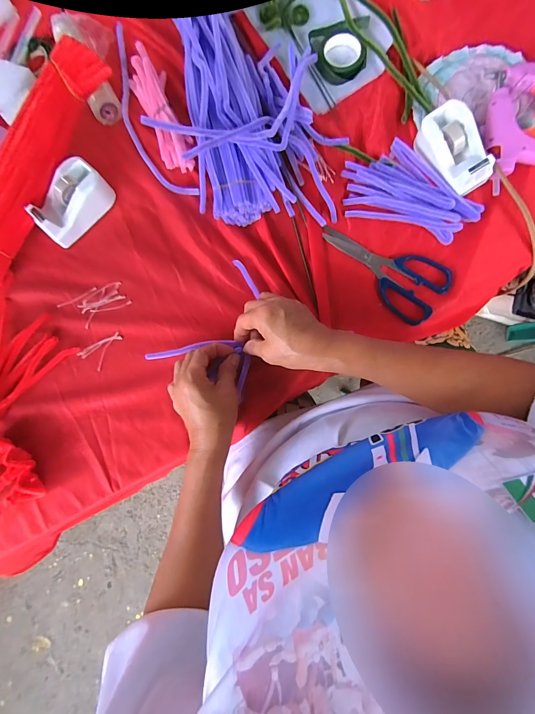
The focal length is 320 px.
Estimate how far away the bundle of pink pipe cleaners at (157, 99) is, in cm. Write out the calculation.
Endpoints: (135, 44), (191, 171)
Physical size: about 18.5 cm
Size in the image = sqrt((191 - 135)^2 + (171 - 44)^2) = 139 px
Distance from the camera = focal length * physical size / size in the image = 320 * 18.5 / 139 = 42.6 cm
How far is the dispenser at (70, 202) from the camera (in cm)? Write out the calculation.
Endpoints: (98, 172), (41, 230)
Physical size: about 10.4 cm
Size in the image = sqrt((98 - 41)^2 + (230 - 172)^2) = 81 px
Distance from the camera = focal length * physical size / size in the image = 320 * 10.4 / 81 = 41.1 cm
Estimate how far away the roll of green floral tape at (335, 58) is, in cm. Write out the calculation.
Endpoints: (331, 24), (350, 81)
Physical size: about 7.9 cm
Size in the image = sqrt((350 - 331)^2 + (81 - 24)^2) = 60 px
Distance from the camera = focal length * physical size / size in the image = 320 * 7.9 / 60 = 42.1 cm
